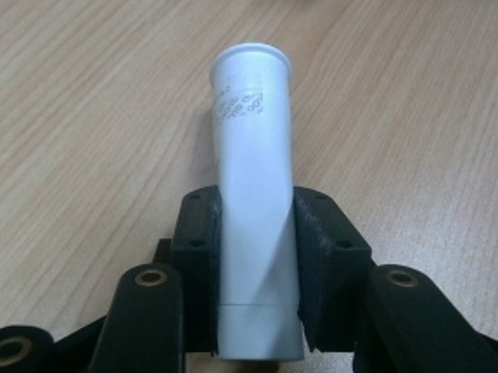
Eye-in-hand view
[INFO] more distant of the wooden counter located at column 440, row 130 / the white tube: the wooden counter
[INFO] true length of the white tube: 81 millimetres
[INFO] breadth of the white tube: 18 millimetres
